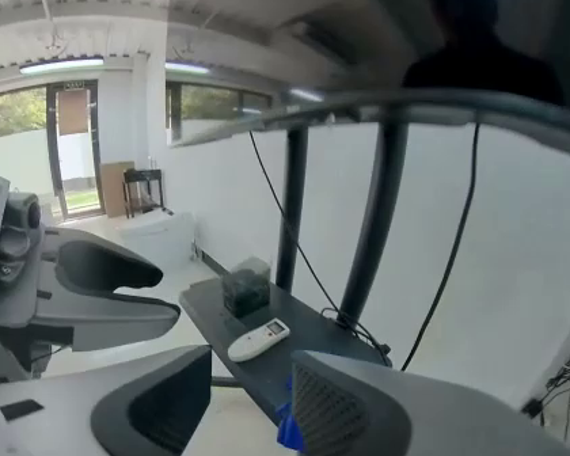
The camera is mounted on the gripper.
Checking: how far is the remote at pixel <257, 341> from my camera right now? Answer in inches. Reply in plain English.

The distance from the camera to the remote at pixel <257, 341> is 13.2 in.

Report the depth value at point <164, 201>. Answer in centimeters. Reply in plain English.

The camera is separated from point <164, 201> by 246.0 cm.

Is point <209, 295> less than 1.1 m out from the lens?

Yes.

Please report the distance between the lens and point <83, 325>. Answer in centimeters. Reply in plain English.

From where the picture was taken, point <83, 325> is about 7.1 cm away.

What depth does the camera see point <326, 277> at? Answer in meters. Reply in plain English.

Point <326, 277> has a depth from the camera of 0.939 m.

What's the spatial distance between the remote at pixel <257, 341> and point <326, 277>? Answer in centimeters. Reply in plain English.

A straight line from the remote at pixel <257, 341> to point <326, 277> would be 65.1 cm long.

